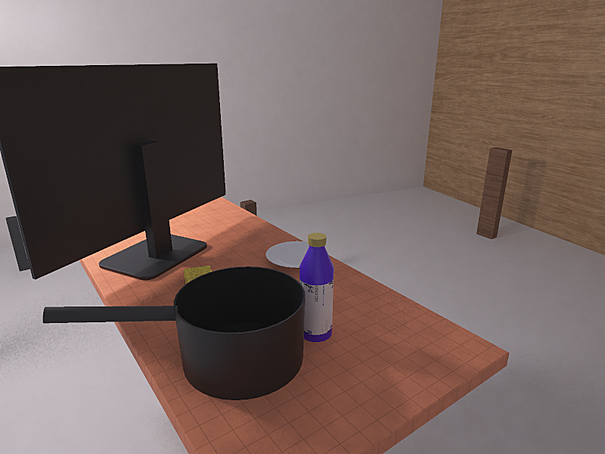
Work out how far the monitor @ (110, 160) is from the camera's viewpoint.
About 899 mm.
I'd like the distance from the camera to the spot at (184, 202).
The camera is 1125 mm from the spot at (184, 202).
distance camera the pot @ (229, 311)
Depth: 780 mm.
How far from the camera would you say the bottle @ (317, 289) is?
The bottle @ (317, 289) sits about 709 mm away.
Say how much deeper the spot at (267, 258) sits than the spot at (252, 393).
About 405 mm further away.
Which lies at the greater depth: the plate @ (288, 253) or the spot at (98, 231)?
The plate @ (288, 253) is the farther one.
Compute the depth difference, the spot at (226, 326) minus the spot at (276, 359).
167 mm behind.
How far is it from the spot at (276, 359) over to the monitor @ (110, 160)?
564 mm
